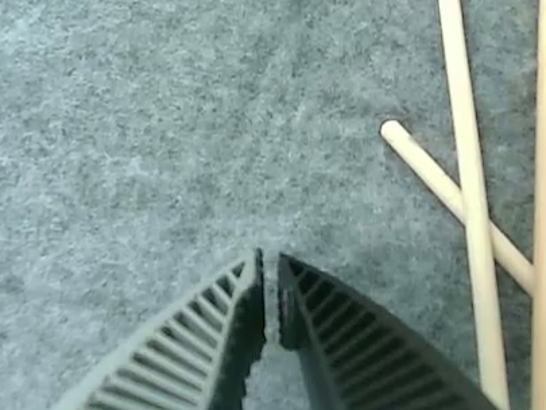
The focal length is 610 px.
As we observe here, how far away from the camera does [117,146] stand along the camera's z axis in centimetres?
15.8

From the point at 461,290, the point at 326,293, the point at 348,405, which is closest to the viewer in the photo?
the point at 348,405

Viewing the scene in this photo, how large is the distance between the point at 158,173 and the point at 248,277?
0.049 meters

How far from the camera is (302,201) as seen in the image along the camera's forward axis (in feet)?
0.500

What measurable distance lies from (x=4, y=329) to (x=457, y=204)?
0.112m

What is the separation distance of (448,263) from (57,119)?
105 mm

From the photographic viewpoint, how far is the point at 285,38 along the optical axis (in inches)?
6.35

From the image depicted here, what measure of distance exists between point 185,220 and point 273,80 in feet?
0.141

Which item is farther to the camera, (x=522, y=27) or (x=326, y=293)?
(x=522, y=27)

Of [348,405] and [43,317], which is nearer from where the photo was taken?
[348,405]

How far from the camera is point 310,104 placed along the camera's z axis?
6.20 inches

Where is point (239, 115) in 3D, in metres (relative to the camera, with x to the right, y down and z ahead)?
(-0.009, -0.023, 0.158)

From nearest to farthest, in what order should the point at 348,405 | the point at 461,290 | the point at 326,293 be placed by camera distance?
the point at 348,405, the point at 326,293, the point at 461,290

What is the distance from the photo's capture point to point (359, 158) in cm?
15.4

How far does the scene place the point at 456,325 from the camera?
0.144m

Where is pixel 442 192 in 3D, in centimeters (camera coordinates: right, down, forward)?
(4.2, -0.3, 14.9)

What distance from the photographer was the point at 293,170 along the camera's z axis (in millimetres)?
154

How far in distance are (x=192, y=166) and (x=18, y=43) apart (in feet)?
0.190

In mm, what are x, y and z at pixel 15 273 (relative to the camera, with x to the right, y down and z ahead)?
(-61, 16, 152)

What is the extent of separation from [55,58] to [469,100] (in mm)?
109

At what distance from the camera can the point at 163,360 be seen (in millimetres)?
99

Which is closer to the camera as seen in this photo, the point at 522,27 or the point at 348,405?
the point at 348,405

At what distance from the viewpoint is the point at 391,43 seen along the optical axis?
0.523 ft
